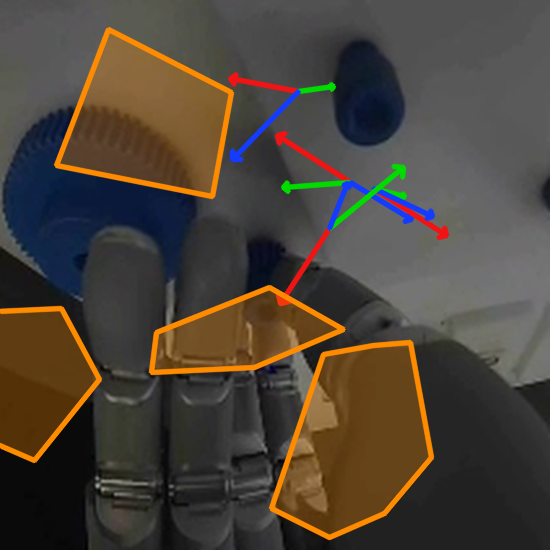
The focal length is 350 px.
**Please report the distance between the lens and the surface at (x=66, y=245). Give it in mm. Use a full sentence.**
The range from the camera to the surface at (x=66, y=245) is 96 millimetres.

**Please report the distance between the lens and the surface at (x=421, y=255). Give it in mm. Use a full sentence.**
The surface at (x=421, y=255) has a depth from the camera of 118 millimetres.

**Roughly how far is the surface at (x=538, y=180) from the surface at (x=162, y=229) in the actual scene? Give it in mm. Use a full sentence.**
In the real scene, the surface at (x=538, y=180) and the surface at (x=162, y=229) are separated by 113 millimetres, point to point.

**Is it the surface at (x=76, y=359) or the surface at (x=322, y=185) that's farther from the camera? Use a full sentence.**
Comparing the surface at (x=322, y=185) and the surface at (x=76, y=359), the more distant object is the surface at (x=76, y=359).

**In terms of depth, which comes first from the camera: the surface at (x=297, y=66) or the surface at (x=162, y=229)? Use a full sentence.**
Of the two, the surface at (x=297, y=66) and the surface at (x=162, y=229), the one nearest the camera is the surface at (x=297, y=66).

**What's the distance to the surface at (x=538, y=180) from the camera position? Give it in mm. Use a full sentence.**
The distance from the camera to the surface at (x=538, y=180) is 86 millimetres.

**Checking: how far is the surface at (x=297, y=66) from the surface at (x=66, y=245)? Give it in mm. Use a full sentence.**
Measured point to point, the surface at (x=297, y=66) and the surface at (x=66, y=245) are 73 millimetres apart.

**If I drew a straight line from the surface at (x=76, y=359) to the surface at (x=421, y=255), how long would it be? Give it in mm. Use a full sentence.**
Measured point to point, the surface at (x=76, y=359) and the surface at (x=421, y=255) are 203 millimetres apart.

